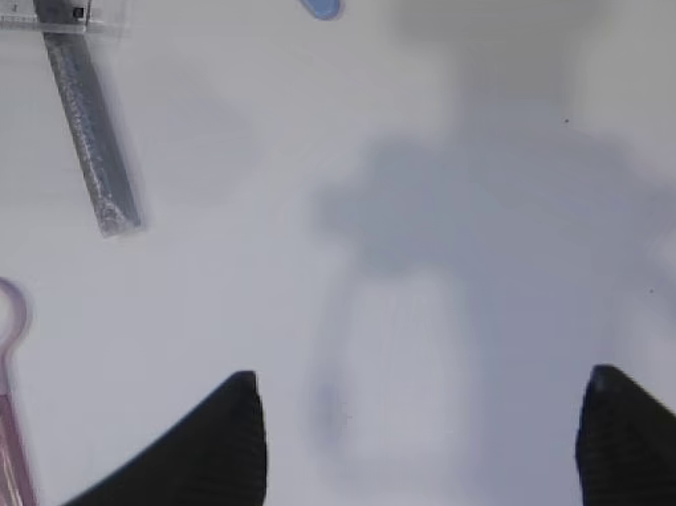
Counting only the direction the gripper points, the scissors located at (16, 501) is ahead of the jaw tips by 13 cm.
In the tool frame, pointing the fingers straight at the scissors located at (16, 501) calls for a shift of 18 cm to the left and 15 cm down.
